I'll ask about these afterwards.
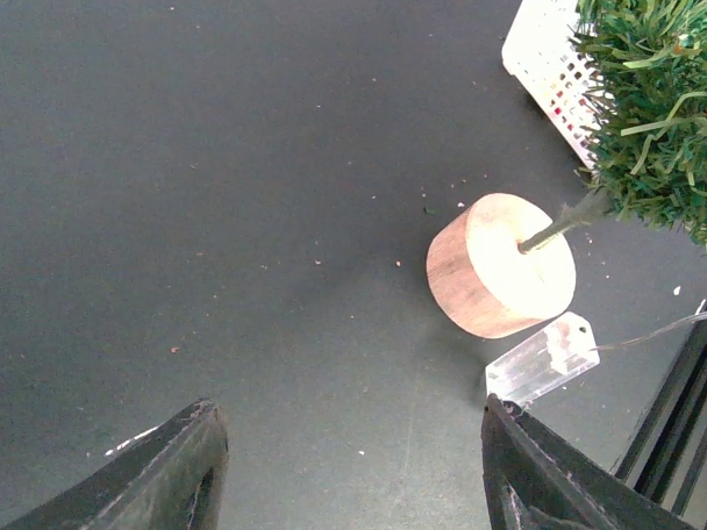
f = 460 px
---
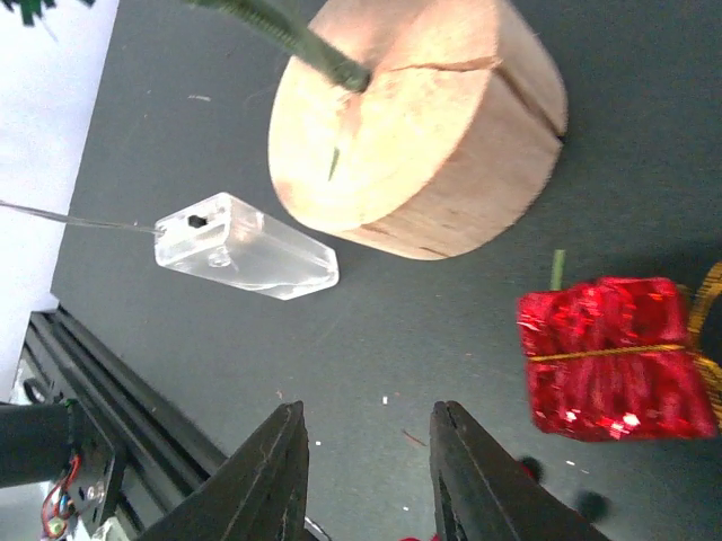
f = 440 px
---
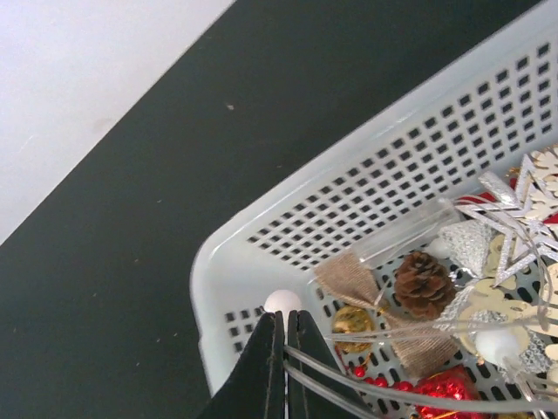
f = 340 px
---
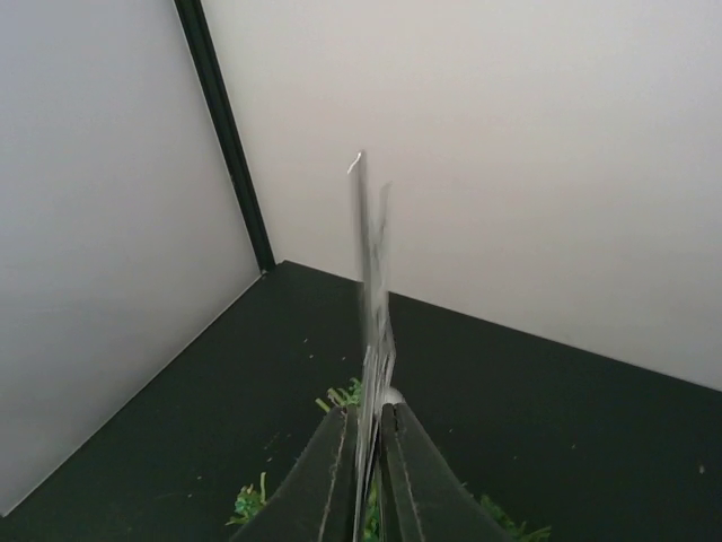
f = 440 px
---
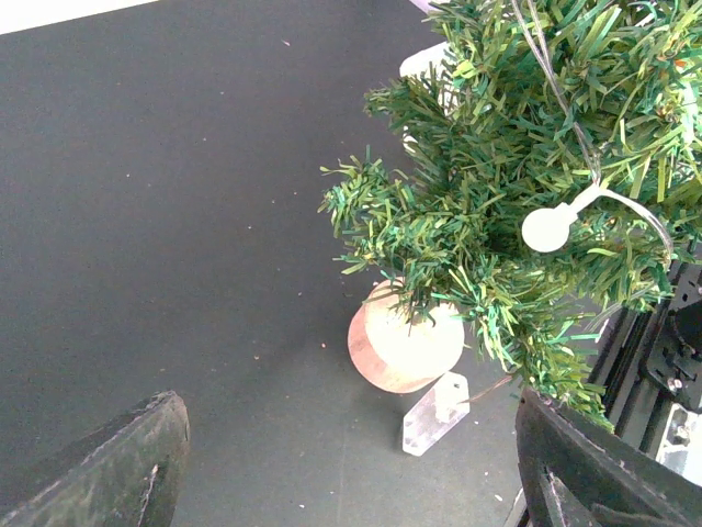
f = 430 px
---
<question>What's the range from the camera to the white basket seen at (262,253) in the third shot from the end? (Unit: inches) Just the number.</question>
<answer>10.1</answer>
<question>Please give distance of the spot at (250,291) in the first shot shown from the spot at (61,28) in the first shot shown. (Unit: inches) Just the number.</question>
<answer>8.5</answer>
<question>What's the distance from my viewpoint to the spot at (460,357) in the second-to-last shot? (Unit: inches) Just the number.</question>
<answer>29.0</answer>
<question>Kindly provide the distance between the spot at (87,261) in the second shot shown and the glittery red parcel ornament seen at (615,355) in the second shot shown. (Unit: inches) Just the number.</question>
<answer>20.5</answer>
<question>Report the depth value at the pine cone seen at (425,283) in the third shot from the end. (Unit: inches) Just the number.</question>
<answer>9.3</answer>
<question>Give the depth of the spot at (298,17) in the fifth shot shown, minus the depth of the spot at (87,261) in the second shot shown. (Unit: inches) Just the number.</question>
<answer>6.4</answer>
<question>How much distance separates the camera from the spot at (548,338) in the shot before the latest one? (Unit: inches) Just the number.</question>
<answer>29.7</answer>
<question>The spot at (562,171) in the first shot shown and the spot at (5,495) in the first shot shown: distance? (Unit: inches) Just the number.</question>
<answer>18.9</answer>
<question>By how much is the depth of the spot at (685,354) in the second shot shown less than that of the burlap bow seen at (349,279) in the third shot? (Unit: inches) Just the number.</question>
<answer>7.2</answer>
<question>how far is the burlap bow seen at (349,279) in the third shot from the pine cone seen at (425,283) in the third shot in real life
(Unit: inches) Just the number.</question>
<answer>2.3</answer>
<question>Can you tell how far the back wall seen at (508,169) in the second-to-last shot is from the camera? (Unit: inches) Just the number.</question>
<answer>23.9</answer>
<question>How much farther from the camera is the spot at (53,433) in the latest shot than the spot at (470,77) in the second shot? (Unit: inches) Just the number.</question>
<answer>7.5</answer>
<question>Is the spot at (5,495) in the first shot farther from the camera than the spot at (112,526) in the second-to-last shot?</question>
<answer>no</answer>
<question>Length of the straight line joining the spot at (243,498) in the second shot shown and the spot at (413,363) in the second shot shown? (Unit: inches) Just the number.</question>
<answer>4.6</answer>
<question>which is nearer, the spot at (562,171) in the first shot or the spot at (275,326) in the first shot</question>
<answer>spot at (275,326) in the first shot</answer>
